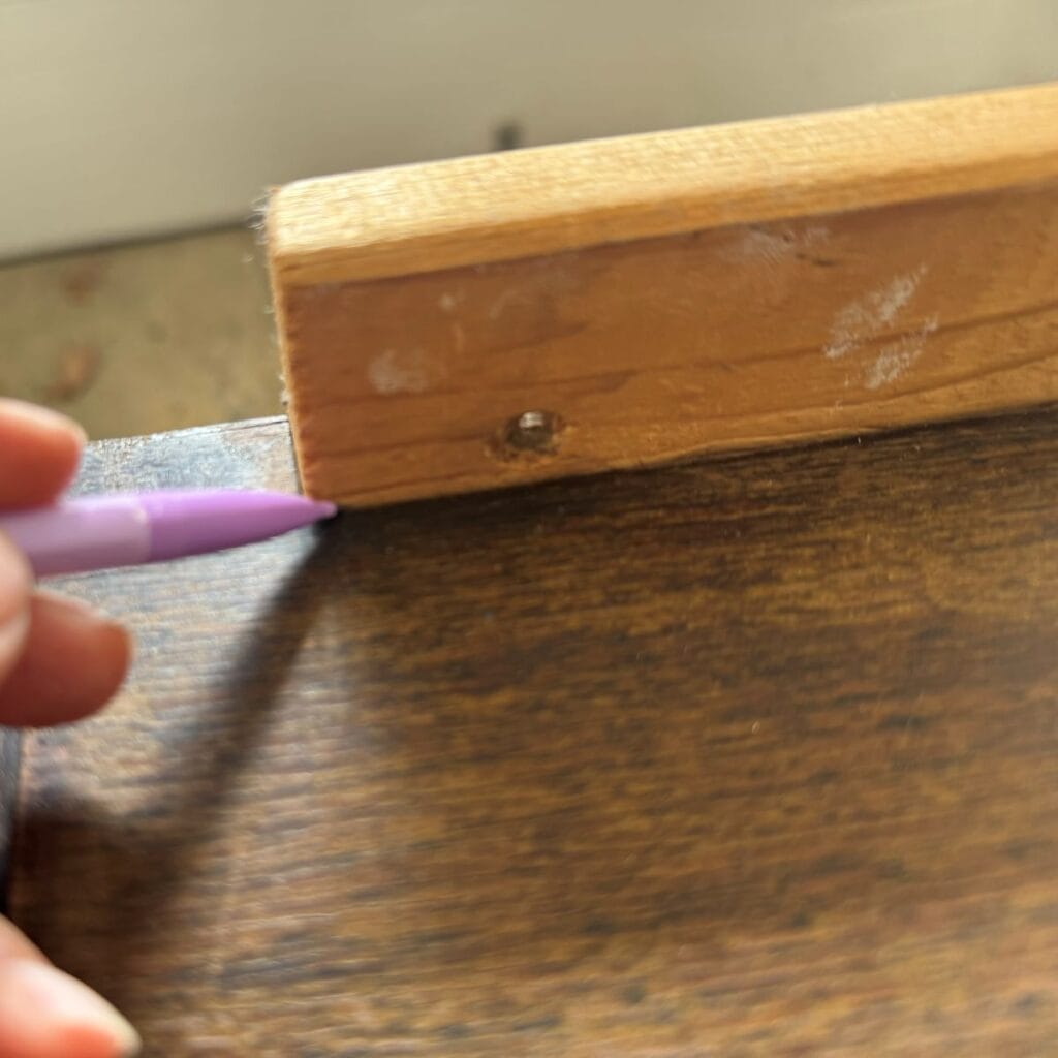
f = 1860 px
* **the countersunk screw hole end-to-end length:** 1.0 centimetres
